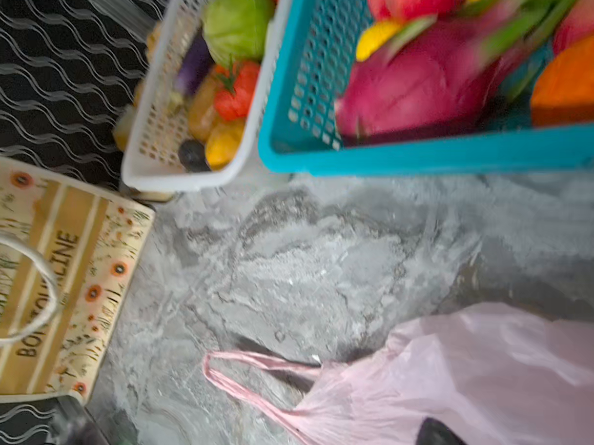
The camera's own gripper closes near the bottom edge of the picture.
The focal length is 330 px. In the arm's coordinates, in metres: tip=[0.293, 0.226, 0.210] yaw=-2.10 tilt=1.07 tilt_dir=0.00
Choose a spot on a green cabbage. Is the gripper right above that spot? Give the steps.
Green cabbage: pixel (240, 9)
Going straight down, the gripper lands at: (447, 412)
Error right in the picture ≈ -0.113 m
Error up in the picture ≈ 0.408 m
Picture right, in the arm's axes = (cos(yaw), sin(yaw)) = (cos(-2.10), sin(-2.10)) = (-0.505, -0.863)
Picture up, in the arm's axes = (-sin(yaw), cos(yaw)) = (0.863, -0.505)
Move = error right * picture right + error up * picture up = -0.113 * (-0.505, -0.863) + 0.408 * (0.863, -0.505) = (0.409, -0.109) m
Goal = tip + move = (0.293, 0.226) + (0.409, -0.109) = (0.702, 0.117) m
Distance to move = sqrt(0.409^2 + (-0.109)^2) = 0.423 m
Lined up (within 0.02 m)? 0.423 >= 0.02, so no
